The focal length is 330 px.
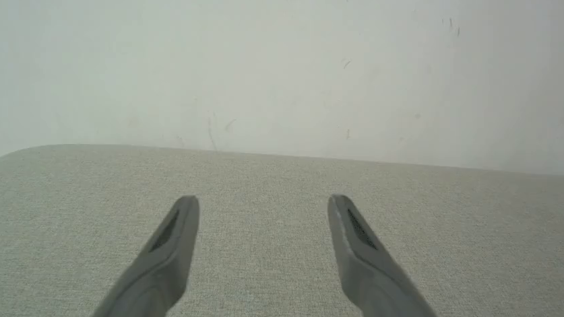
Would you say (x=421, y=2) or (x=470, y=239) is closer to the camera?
(x=470, y=239)

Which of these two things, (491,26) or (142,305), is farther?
(491,26)

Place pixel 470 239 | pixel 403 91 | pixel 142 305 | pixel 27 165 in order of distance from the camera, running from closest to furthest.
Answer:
pixel 142 305, pixel 470 239, pixel 27 165, pixel 403 91

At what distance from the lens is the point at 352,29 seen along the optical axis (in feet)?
1.74

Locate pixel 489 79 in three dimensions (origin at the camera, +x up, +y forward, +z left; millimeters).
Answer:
(139, 585, -365)

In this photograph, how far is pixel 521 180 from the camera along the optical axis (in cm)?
46.1

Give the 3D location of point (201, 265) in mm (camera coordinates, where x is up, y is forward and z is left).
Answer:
(-87, 269, 66)

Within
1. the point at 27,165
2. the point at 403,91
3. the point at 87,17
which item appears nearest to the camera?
the point at 27,165

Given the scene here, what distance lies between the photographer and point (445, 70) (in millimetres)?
571

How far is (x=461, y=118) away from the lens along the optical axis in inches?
24.25

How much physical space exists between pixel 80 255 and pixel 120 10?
385 millimetres

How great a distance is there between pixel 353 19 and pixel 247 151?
0.940 ft

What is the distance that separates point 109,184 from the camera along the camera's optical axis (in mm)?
369

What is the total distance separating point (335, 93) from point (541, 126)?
41.5 centimetres

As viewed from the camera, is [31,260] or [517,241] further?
[517,241]

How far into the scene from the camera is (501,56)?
1.854ft

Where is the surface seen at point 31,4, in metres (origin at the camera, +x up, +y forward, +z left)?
(0.232, 0.477, 0.376)

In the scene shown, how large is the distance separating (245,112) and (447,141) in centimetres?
38.7

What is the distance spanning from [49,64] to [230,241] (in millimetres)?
457

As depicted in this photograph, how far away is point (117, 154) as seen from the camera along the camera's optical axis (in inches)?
17.46

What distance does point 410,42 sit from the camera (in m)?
0.55

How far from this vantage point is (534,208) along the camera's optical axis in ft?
1.25

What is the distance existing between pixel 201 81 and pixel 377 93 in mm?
302
